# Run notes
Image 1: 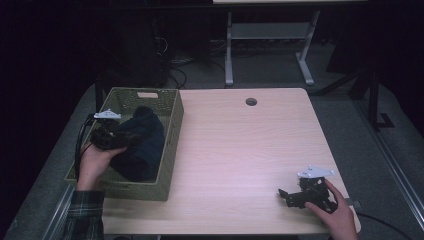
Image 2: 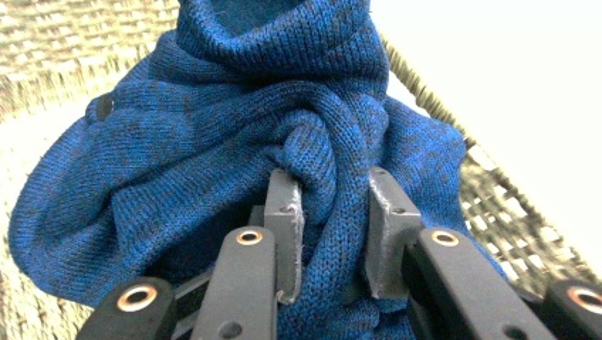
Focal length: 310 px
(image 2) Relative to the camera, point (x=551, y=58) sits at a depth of 14.5in.
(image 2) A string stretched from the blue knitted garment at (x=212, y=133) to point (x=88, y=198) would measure 1.9in.
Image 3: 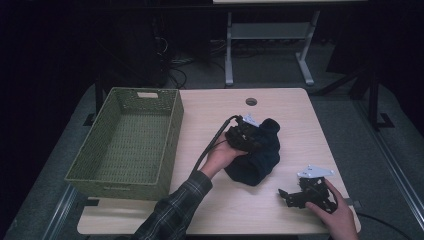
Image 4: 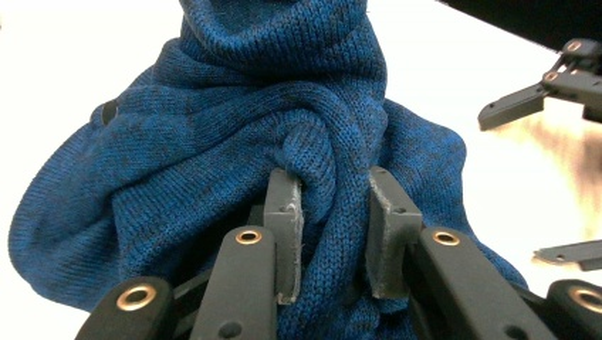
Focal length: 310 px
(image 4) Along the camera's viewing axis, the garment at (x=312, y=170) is 3.5in out.
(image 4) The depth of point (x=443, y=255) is 2.6in.
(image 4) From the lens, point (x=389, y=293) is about 3.3in away.
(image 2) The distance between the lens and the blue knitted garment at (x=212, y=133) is 4.2in.
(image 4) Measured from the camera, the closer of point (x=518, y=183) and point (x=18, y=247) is point (x=18, y=247).
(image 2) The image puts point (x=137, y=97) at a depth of 4.8in.
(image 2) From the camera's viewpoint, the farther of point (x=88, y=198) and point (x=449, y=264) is point (x=88, y=198).
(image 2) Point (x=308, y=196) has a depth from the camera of 3.6in.
